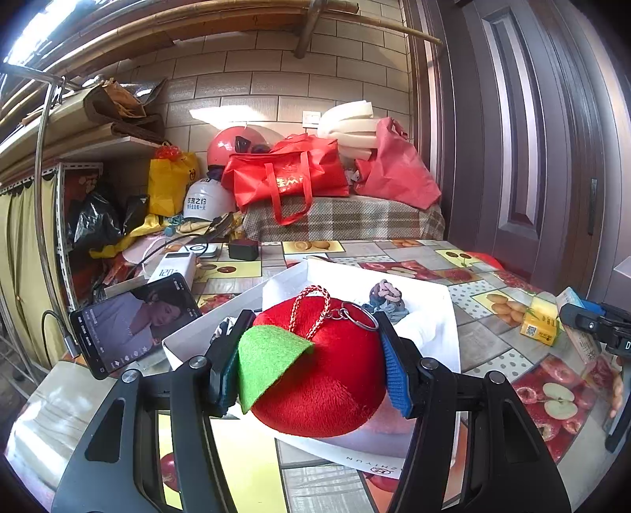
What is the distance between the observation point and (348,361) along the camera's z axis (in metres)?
0.082

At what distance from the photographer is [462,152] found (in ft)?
2.498

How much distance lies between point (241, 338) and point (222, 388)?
0.022 m

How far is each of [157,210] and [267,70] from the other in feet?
2.657

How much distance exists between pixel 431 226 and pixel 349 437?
816 mm

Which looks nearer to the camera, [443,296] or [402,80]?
[443,296]

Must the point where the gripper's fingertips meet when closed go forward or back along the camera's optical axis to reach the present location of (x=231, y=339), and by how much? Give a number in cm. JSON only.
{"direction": "back", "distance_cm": 4.3}

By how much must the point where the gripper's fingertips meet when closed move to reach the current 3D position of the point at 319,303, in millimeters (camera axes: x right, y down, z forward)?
(3, -16, -28)

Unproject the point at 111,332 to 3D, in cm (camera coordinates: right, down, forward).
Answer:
(-20.4, 7.5, 17.6)

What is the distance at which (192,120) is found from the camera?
899 millimetres

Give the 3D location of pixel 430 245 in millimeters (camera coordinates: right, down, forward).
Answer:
(361, -39, 680)

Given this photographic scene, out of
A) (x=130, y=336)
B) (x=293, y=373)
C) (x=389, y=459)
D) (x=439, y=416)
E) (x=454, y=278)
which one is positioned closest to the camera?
(x=439, y=416)

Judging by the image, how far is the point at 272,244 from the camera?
634 millimetres

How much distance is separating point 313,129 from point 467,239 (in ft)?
2.761

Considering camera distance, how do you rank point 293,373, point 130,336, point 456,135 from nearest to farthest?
point 293,373, point 130,336, point 456,135

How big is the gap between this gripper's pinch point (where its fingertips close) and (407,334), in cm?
15.0

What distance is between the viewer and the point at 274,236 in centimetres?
79.4

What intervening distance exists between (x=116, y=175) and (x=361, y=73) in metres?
1.291

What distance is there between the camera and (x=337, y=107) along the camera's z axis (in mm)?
784

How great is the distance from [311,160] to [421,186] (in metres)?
0.387

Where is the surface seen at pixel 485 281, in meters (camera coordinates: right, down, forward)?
(0.392, 0.052, 0.447)

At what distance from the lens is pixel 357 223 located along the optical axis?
2.669ft

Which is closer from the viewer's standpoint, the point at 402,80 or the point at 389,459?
the point at 389,459

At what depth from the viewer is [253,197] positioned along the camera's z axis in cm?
72.1

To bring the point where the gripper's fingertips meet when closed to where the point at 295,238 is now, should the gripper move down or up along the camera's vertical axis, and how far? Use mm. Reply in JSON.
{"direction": "up", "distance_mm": 101}

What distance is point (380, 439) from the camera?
145 millimetres
